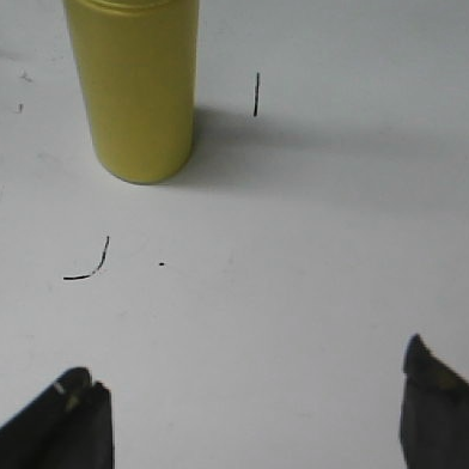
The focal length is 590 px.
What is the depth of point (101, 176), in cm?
37.5
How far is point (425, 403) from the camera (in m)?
0.101
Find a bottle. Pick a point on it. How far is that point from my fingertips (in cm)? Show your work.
Where the fingertips would meet: at (256, 406), depth ≈ 11.7 cm
Bottle: at (131, 79), depth ≈ 28.7 cm
Forward = object depth − fingertip depth = 28.7 − 11.7 = 17.0 cm
Right of the fingertips ≈ -5.7 cm
Down from the fingertips ≈ -11.2 cm
Total distance = √(forward² + right² + down²) = √(17.0² + (-5.7)² + (-11.2)²) = 21.1 cm
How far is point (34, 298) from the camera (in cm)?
33.6
